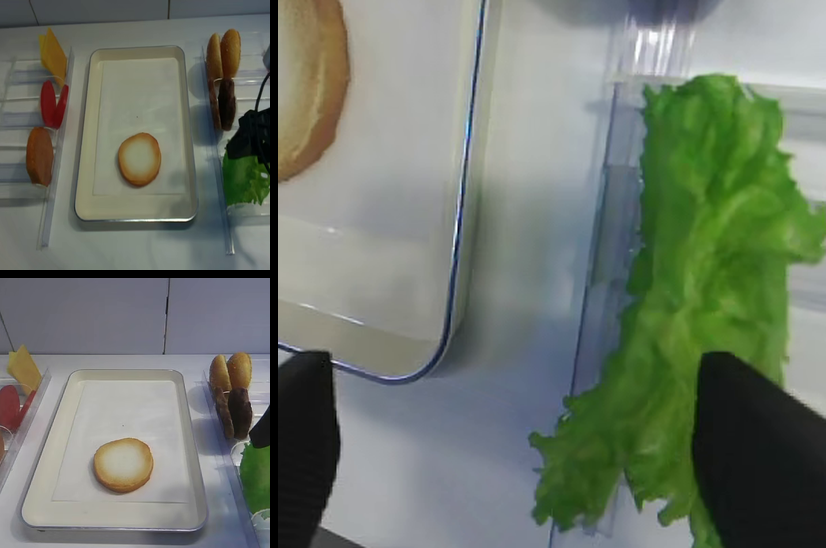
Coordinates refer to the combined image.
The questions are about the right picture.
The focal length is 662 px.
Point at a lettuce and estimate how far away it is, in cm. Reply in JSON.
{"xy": [713, 297], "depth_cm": 14.7}
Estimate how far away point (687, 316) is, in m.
0.147
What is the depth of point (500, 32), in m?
0.244
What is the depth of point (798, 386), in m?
0.213
